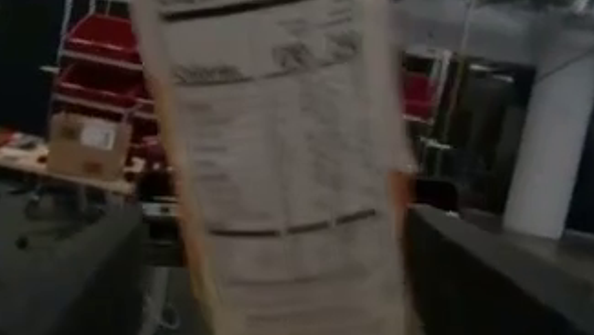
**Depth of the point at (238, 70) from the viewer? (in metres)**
0.138 metres.

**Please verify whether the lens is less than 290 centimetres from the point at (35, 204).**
No.

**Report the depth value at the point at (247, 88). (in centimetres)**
13.9 centimetres.

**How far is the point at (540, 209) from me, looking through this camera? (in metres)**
5.462 metres.

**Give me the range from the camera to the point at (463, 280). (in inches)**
3.5 inches.

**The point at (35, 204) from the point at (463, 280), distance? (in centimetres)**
440.5 centimetres.

